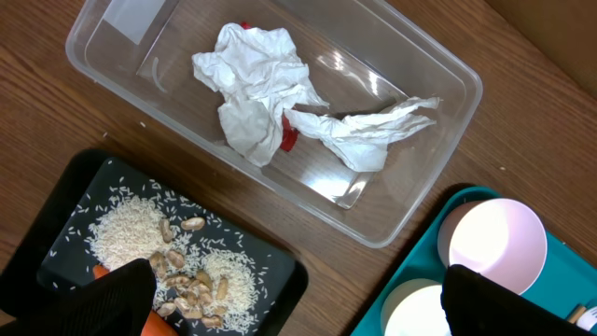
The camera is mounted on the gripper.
Please estimate the fingertips' distance from the black tray at 50,265.
[1] 238 mm
[2] 154 mm
[3] 368 mm
[4] 100 mm
3
